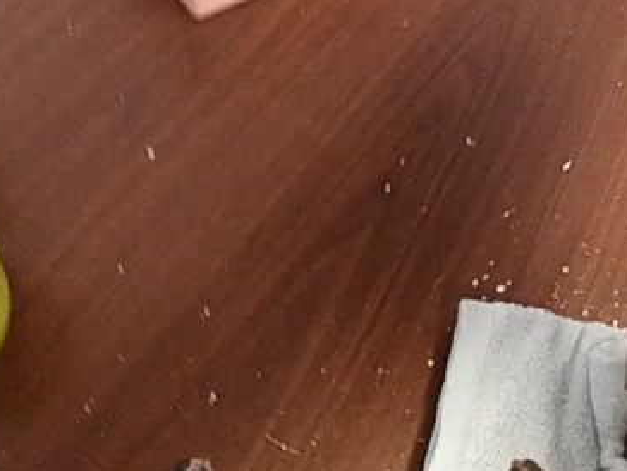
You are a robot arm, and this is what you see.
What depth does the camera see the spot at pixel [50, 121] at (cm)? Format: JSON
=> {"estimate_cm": 38.1}
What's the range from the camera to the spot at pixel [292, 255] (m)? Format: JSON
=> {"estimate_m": 0.335}
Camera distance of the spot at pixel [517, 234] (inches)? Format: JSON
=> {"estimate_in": 13.3}
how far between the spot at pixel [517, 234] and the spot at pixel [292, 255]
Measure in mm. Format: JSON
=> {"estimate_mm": 137}
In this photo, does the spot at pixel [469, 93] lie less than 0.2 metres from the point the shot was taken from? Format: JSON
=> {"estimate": false}
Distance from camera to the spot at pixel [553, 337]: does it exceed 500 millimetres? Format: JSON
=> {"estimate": false}
